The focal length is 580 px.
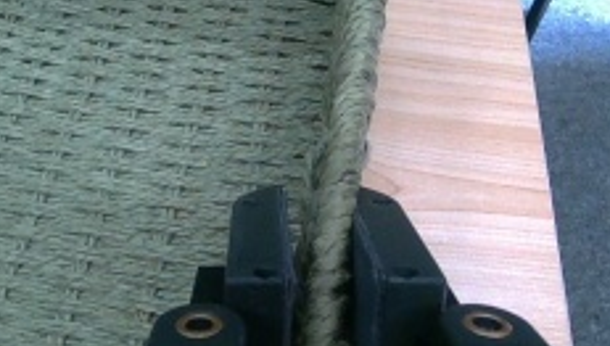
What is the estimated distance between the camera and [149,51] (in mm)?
267

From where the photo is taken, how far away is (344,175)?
9.3 centimetres

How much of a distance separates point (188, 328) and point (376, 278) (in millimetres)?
26

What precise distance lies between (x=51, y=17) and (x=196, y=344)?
0.255 meters

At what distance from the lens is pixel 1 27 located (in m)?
0.269

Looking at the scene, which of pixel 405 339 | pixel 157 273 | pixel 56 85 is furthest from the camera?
pixel 56 85

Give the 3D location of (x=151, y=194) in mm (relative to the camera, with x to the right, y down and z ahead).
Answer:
(-61, 8, 223)

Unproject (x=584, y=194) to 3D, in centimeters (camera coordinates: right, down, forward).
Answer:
(51.9, 4.2, 112.1)

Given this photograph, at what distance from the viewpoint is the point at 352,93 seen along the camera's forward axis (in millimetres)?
95

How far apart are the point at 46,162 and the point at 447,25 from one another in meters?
0.200

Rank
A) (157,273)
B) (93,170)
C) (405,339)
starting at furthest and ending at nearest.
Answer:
(93,170), (157,273), (405,339)

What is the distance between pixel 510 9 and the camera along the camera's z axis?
0.305 metres

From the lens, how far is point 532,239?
8.90 inches

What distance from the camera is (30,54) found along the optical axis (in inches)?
10.28

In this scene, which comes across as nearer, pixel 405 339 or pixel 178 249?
pixel 405 339

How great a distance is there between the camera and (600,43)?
4.400 ft

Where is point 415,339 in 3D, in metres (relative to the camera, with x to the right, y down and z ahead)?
(0.015, 0.022, 0.076)

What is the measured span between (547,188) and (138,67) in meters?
0.183

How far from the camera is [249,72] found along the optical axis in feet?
0.863

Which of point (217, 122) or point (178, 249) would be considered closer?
point (178, 249)

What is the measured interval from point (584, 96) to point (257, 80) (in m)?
1.167

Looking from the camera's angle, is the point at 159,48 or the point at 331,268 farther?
the point at 159,48

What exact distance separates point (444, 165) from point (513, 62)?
74mm
